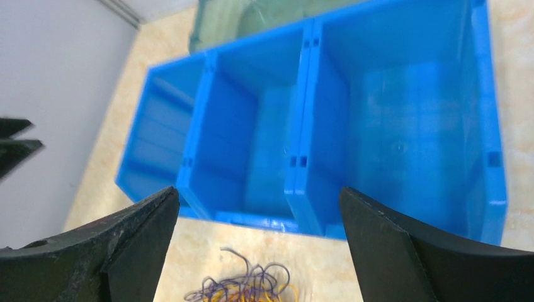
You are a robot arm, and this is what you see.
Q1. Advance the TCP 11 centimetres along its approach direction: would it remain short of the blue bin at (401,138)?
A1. yes

